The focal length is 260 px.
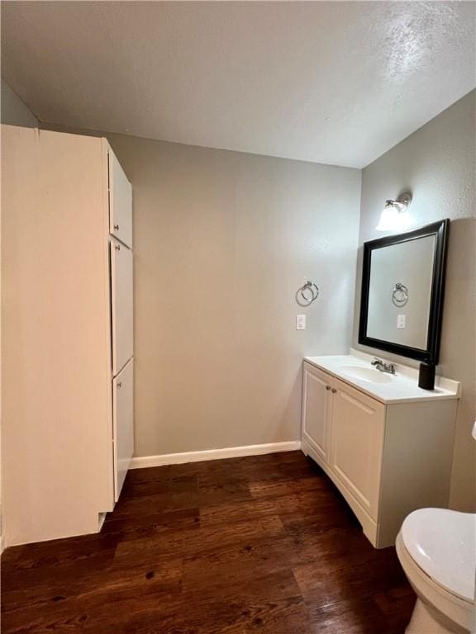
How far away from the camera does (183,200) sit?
193 centimetres

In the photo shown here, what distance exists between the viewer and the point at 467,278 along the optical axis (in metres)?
1.39

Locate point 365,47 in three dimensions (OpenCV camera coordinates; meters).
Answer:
(0.56, -1.19, 1.15)

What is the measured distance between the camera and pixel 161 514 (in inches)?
62.4

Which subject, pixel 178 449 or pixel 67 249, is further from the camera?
pixel 178 449

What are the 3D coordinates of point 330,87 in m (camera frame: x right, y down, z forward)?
(0.48, -1.21, 1.37)

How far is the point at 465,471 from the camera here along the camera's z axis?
138cm

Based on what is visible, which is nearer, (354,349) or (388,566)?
(388,566)

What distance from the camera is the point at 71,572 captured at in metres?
1.24

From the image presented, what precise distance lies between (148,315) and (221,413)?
98 cm

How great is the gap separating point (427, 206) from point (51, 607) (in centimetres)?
280

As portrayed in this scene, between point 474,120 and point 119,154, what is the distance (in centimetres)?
212

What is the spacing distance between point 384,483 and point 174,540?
117cm

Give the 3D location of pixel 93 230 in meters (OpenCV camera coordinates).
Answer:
(-0.72, -0.43, 1.30)

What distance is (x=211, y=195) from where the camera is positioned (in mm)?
1971

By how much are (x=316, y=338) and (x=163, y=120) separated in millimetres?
1935

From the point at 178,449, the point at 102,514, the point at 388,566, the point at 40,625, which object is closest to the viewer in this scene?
the point at 40,625

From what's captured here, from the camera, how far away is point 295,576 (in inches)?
49.1

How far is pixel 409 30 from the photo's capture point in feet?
3.54

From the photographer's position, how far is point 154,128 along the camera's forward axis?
1738mm

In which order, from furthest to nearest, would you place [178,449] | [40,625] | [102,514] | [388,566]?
[178,449] → [102,514] → [388,566] → [40,625]

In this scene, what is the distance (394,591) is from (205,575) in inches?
34.4

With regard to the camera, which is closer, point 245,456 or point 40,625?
point 40,625
